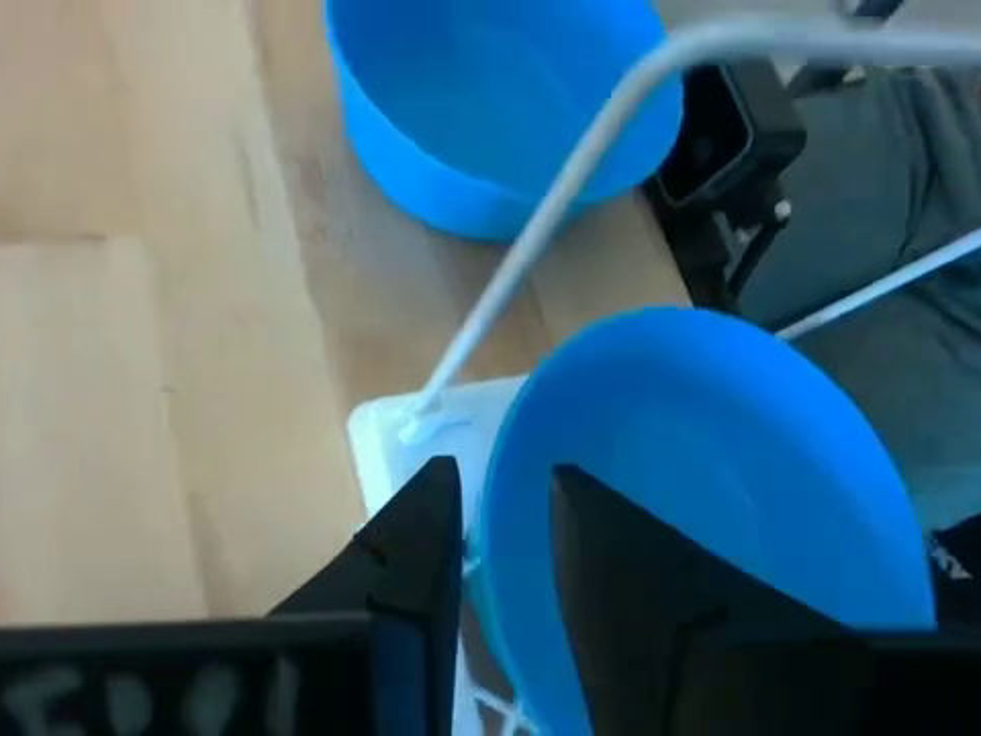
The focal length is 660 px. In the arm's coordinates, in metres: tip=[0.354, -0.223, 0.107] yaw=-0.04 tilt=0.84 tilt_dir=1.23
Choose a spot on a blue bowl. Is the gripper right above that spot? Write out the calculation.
Blue bowl: at (477, 78)
Going straight down, the gripper lands at: (389, 571)
Gap right in the image ~ 0.023 m
Gap up in the image ~ 0.183 m
Image right, in the arm's axes = (cos(yaw), sin(yaw)) = (cos(-0.04), sin(-0.04)) = (0.999, -0.040)
Image up, in the arm's axes = (-sin(yaw), cos(yaw)) = (0.040, 0.999)
Move = gap right * image right + gap up * image up = 0.023 * (0.999, -0.040) + 0.183 * (0.040, 0.999) = (0.030, 0.182) m
Goal = tip + move = (0.354, -0.223) + (0.030, 0.182) = (0.384, -0.041) m
Distance to move = sqrt(0.030**2 + 0.182**2) = 0.184 m
Lined up (within 0.02 m)? 0.184 >= 0.02, so no
